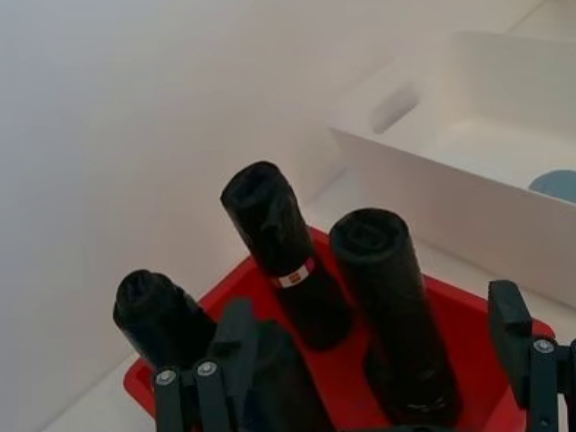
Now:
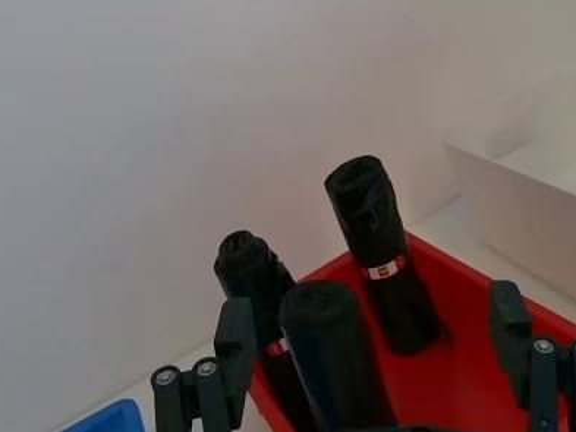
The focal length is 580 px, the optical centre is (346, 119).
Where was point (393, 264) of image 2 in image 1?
[304, 268]
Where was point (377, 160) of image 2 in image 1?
[272, 165]
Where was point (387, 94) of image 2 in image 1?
[264, 80]
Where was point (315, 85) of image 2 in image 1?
[187, 83]
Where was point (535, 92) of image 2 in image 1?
[410, 61]
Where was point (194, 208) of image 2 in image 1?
[68, 239]
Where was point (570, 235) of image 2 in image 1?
[468, 209]
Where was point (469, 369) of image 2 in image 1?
hidden
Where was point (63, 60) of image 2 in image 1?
out of view
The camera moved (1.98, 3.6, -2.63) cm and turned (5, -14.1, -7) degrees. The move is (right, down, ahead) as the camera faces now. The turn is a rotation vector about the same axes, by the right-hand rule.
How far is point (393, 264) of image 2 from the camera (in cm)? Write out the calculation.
In image 1: (304, 268)
Lens distortion: small
Without the rotation = (304, 268) rotated by (-5, 14.1, 7) degrees = (426, 327)
Parallax in y = 327 − 264 = 63 px
Pixels from centre = 327 − 119 = 208 px
Depth = (focal length × move down − pixels from centre × move ahead) / parallax = (580 × 3.6 − 208 × (-2.63)) / 63 = (2088 − (-547.04)) / 63 = 2635.04 / 63 = 41.8 cm
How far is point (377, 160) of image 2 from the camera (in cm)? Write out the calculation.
In image 1: (272, 165)
Lens distortion: small
Without the rotation = (272, 165) rotated by (-5, 14.1, 7) degrees = (407, 216)
Parallax in y = 216 − 160 = 56 px
Pixels from centre = 216 − 119 = 97 px
Depth = (focal length × move down − pixels from centre × move ahead) / parallax = (580 × 3.6 − 97 × (-2.63)) / 56 = (2088 − (-255.11)) / 56 = 2343.11 / 56 = 41.8 cm
